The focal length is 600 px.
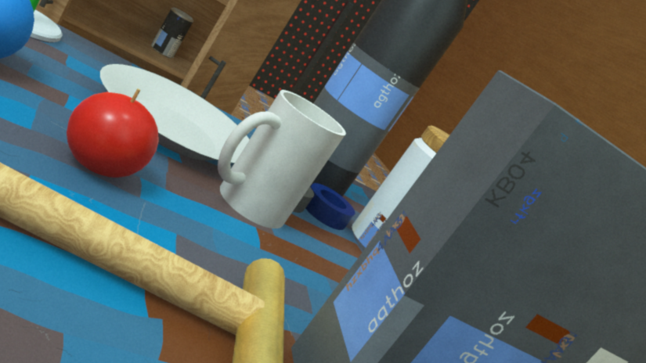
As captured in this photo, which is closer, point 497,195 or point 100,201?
point 497,195

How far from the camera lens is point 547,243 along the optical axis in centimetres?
29.4

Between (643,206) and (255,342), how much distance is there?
0.675 feet

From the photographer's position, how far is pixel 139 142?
397 millimetres

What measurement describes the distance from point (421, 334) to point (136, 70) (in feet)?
1.359

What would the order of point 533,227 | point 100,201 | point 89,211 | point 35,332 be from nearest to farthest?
point 35,332 < point 533,227 < point 89,211 < point 100,201

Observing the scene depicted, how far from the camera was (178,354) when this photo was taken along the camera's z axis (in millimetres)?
307

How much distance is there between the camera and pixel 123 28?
1613 mm

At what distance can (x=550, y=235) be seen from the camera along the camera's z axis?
292 mm

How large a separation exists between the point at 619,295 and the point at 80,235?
28.5 cm

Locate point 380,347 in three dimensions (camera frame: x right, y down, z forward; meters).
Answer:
(0.029, 0.085, 0.305)

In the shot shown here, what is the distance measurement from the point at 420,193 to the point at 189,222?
0.186m

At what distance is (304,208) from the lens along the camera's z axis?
58.2 cm

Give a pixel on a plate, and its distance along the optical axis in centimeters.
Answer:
(175, 113), 60.0 centimeters

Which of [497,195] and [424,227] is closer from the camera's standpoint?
[497,195]

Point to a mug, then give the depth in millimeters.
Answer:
[277,159], 481 millimeters

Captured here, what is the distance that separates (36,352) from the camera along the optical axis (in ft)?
0.839

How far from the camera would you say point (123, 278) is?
32.6cm

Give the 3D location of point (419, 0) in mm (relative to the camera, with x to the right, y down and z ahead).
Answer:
(96, -180, 594)
